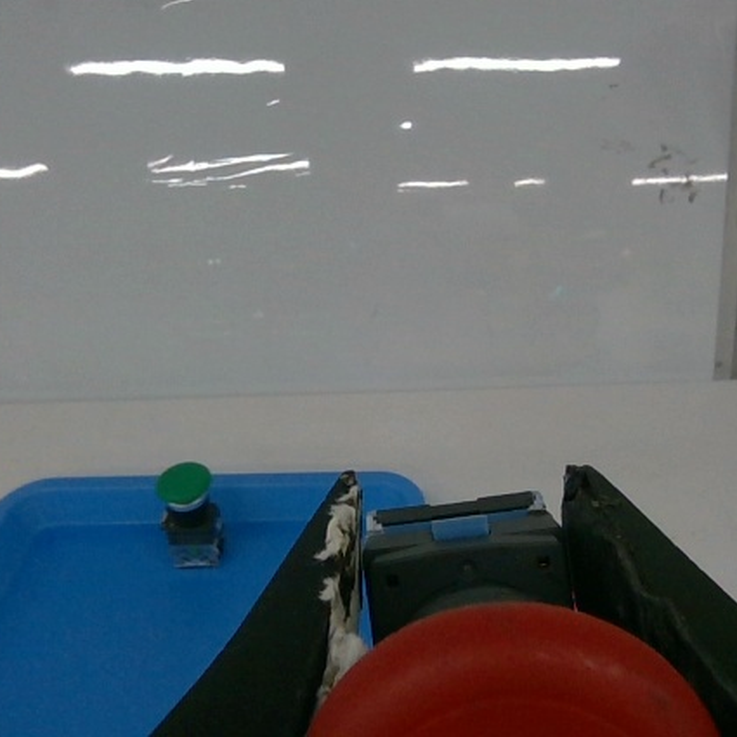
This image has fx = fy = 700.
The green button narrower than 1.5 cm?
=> no
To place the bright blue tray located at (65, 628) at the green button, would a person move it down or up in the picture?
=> up
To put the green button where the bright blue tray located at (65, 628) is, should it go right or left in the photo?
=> left
